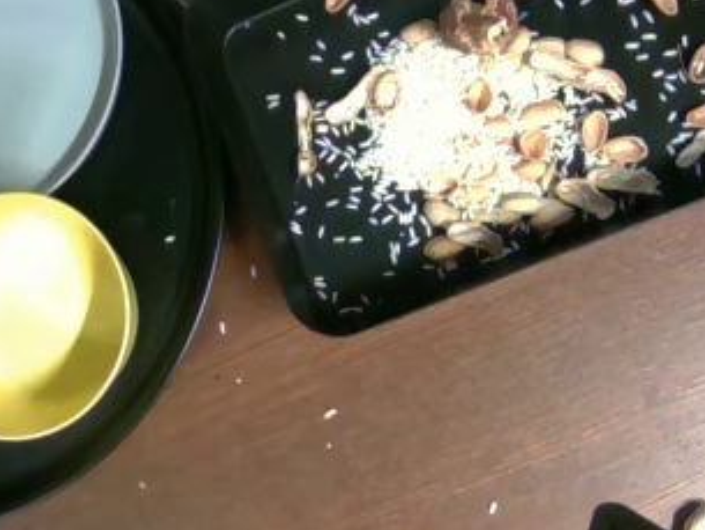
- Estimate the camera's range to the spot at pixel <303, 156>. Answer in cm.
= 39.1
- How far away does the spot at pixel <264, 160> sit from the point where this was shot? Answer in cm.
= 39.4
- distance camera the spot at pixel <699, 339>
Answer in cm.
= 38.0
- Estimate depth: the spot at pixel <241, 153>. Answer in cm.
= 38.3
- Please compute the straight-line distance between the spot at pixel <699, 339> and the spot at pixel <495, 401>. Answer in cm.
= 10.2
